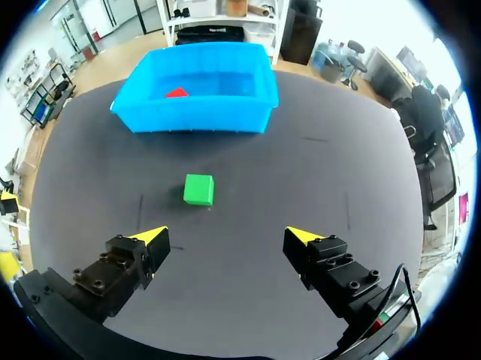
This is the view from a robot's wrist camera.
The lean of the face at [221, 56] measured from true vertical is 3 degrees.
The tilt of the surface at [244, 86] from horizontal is 1 degree.
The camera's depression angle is 72 degrees.
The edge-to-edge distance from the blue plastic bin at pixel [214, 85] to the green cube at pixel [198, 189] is 0.073 m.
